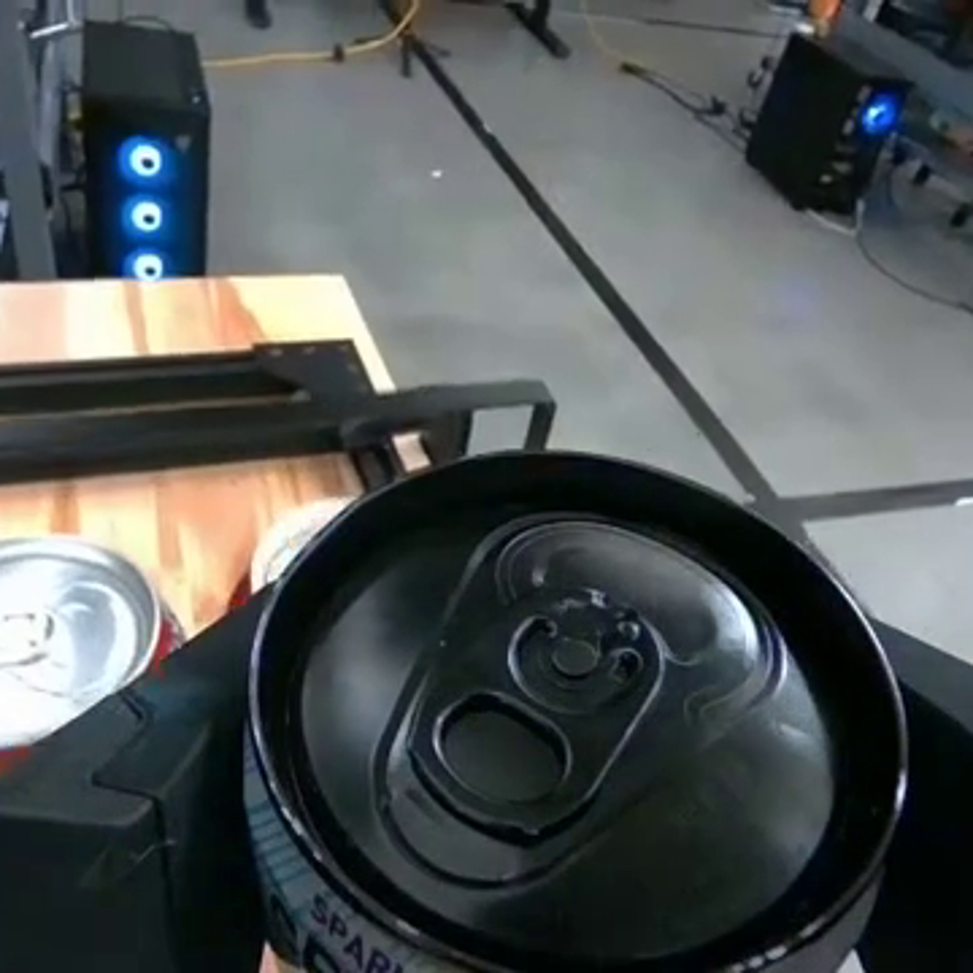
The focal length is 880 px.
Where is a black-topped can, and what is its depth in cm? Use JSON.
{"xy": [577, 744], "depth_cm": 7.4}
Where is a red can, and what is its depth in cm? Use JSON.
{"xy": [31, 622], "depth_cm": 18.1}
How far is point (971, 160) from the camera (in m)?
2.98
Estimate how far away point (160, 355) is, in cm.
49.4
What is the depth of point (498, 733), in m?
0.08
